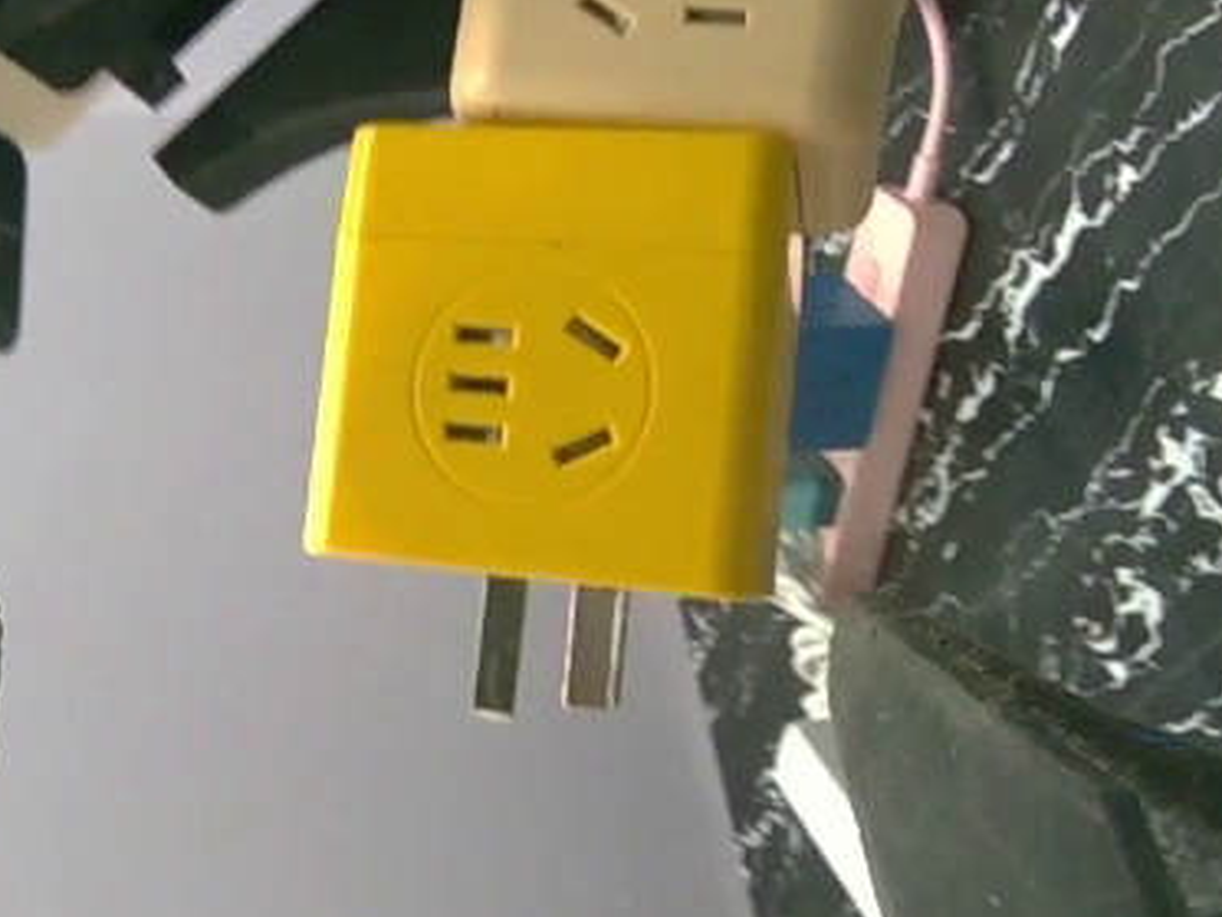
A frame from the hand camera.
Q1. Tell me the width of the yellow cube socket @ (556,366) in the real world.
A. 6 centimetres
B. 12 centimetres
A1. A

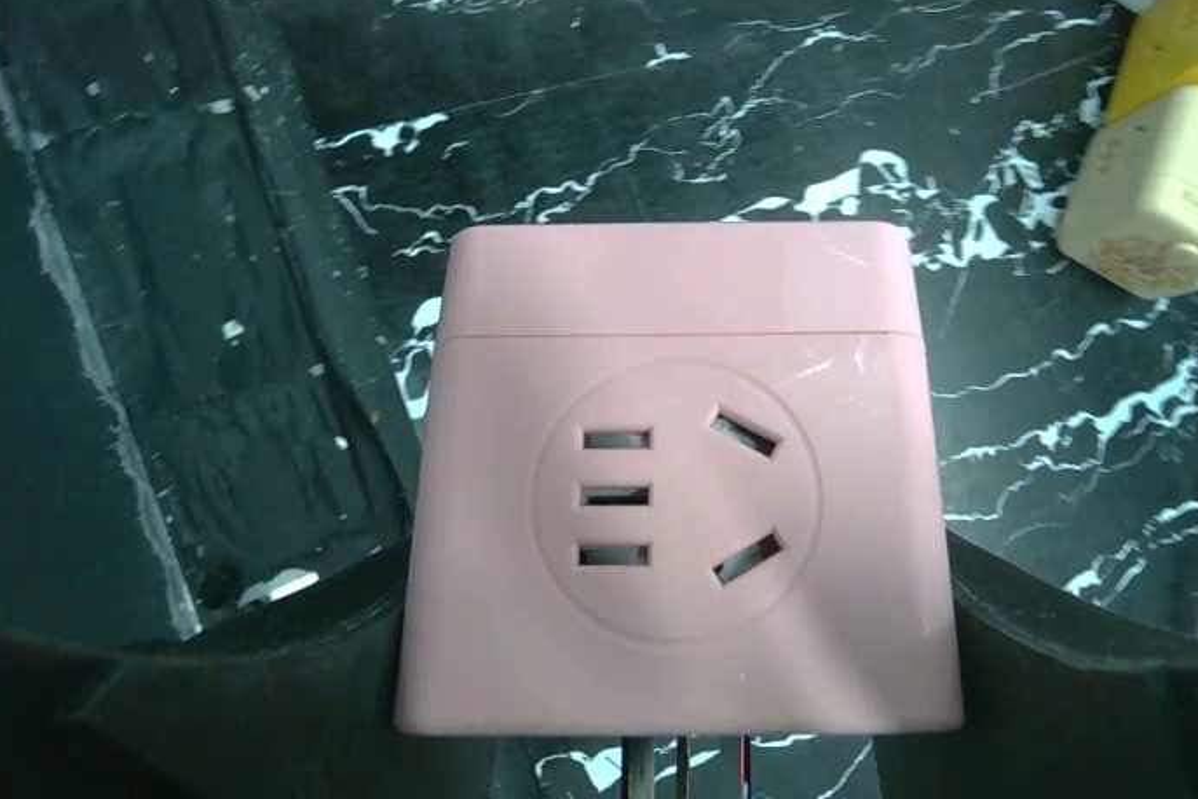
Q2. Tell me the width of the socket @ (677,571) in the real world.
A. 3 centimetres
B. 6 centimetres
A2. B

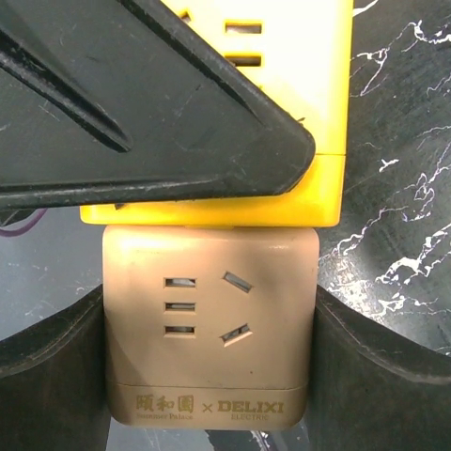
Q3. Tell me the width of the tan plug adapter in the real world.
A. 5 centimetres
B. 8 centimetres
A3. A

